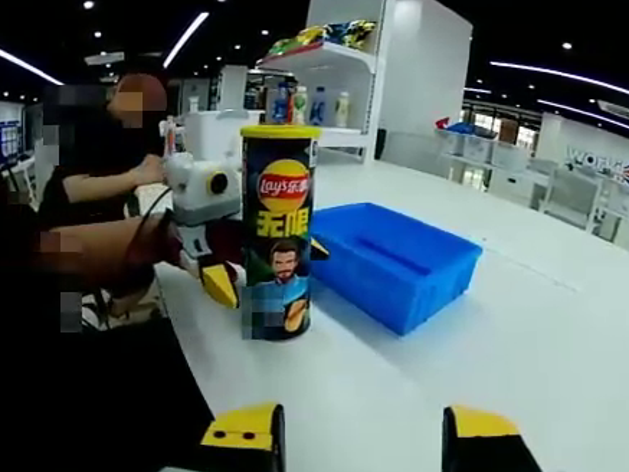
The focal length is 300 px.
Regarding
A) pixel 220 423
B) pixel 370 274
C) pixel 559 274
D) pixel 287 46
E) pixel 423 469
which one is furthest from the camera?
pixel 287 46

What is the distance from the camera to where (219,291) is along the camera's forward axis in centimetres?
27.2

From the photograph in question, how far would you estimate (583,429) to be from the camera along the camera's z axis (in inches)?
6.19

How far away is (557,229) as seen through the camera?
73.6 cm

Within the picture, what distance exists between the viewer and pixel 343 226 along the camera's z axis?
0.51 m

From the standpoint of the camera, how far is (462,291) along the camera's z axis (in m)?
0.39

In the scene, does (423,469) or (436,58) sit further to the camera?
(436,58)

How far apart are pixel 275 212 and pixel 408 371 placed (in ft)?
0.64

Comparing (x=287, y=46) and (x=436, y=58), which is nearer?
(x=287, y=46)

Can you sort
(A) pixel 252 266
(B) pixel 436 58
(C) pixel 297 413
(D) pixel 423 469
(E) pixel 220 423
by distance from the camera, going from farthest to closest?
(B) pixel 436 58 → (A) pixel 252 266 → (C) pixel 297 413 → (D) pixel 423 469 → (E) pixel 220 423

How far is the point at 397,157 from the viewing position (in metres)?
2.32

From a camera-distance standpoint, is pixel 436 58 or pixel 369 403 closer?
pixel 369 403

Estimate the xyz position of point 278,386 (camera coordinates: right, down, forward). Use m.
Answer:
(-0.037, 0.133, 0.249)

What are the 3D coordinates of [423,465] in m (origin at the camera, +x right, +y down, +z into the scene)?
(0.074, 0.172, 0.168)

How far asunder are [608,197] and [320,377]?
8.039ft

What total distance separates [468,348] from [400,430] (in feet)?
0.46

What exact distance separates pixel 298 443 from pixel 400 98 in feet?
10.12

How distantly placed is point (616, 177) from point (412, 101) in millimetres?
2035

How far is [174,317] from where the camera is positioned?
1.091 ft

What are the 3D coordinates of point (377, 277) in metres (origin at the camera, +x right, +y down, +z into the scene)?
(0.068, 0.044, 0.319)

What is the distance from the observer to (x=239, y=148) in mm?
1221

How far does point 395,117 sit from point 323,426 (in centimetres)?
303.2

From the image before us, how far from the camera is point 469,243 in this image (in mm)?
380
